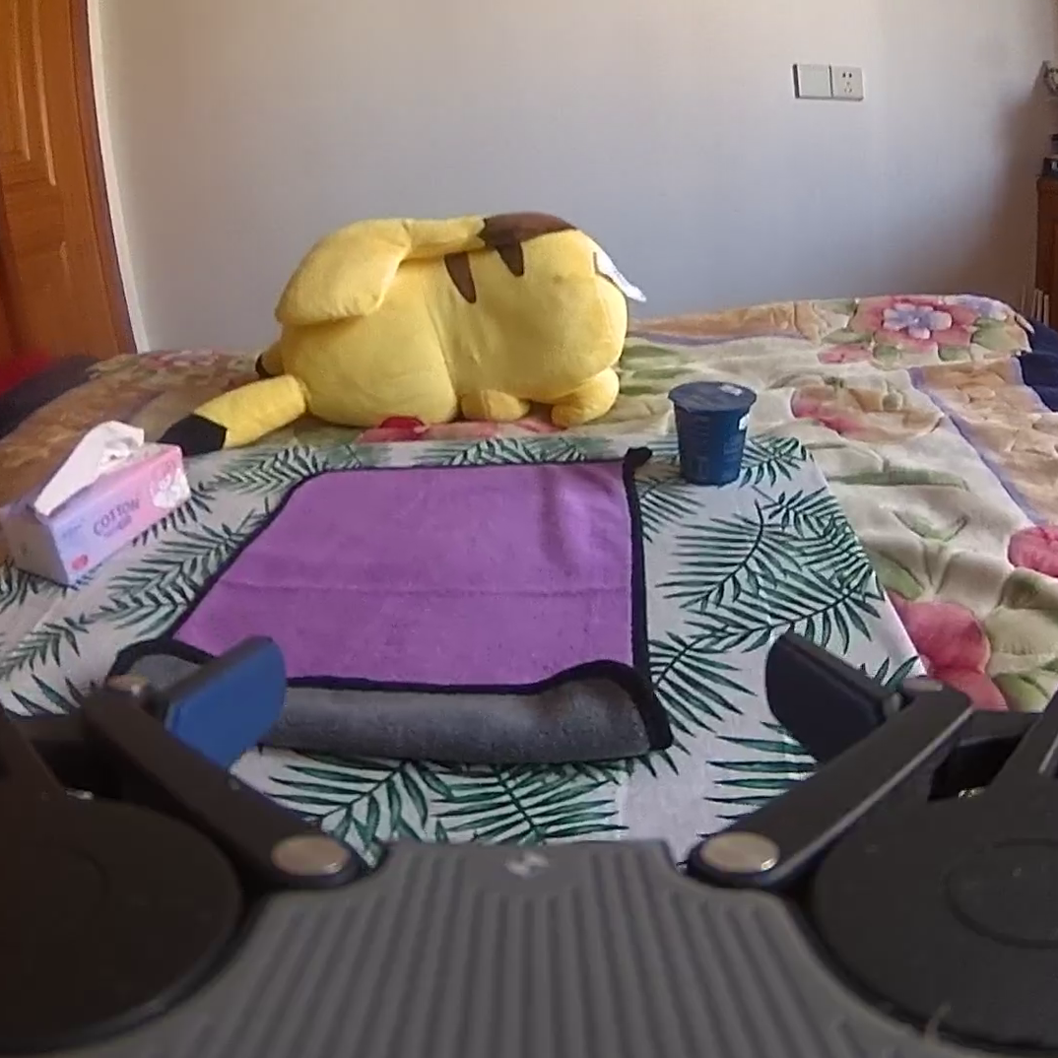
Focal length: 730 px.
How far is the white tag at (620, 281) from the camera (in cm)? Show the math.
Physical size ≈ 6.8 cm
Edges: (595, 253), (638, 301)
Size in pixels = √((638 - 595)² + (301 - 253)²) = 64 px
Distance = focal length × physical size / size in pixels = 730 × 6.8 / 64 = 77.6 cm
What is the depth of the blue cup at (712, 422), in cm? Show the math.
Physical size ≈ 7.8 cm
Edges: (712, 382), (712, 485)
Size in pixels = 485 - 382 = 103 px
Distance = focal length × physical size / size in pixels = 730 × 7.8 / 103 = 55.3 cm
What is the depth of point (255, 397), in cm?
71.9
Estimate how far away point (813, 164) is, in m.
1.501
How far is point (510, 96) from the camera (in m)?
1.534
